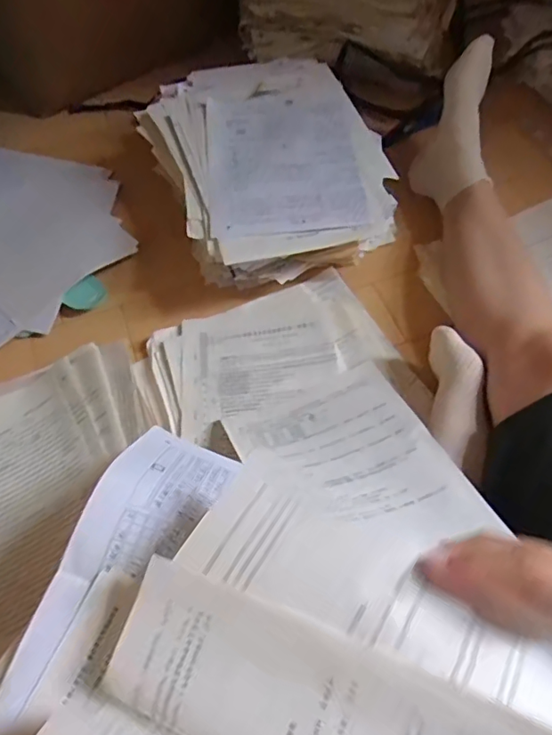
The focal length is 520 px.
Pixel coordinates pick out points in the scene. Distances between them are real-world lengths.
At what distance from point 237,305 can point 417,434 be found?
29.0 centimetres

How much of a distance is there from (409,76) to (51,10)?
0.578 meters

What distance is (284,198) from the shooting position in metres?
0.649

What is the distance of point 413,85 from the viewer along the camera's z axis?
837 mm

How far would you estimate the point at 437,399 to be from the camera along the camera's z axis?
57.2cm

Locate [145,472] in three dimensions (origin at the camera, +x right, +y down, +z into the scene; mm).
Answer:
(-104, 83, 416)

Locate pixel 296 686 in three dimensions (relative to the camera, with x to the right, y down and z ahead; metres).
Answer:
(0.012, 0.179, 0.292)

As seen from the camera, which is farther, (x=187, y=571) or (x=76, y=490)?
(x=76, y=490)

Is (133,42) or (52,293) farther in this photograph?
(133,42)

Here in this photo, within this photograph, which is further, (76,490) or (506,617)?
(76,490)

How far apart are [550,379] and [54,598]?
0.452 m

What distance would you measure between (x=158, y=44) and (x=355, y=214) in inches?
21.29

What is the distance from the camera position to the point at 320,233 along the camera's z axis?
61.9 cm

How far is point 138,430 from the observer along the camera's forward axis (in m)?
0.559

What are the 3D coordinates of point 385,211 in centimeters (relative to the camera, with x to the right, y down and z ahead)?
(13.1, -18.8, 62.6)

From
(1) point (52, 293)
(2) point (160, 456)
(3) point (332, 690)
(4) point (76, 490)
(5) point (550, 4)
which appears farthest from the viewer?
(5) point (550, 4)

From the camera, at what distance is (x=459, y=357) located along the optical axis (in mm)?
556

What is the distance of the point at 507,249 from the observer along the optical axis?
62.3cm

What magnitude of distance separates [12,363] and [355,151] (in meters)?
0.524

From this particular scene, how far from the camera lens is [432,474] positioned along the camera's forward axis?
19.39 inches

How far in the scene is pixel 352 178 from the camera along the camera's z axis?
26.02 inches

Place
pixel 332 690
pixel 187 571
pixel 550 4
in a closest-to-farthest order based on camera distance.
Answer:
pixel 332 690 < pixel 187 571 < pixel 550 4

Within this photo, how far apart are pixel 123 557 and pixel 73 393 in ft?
0.911
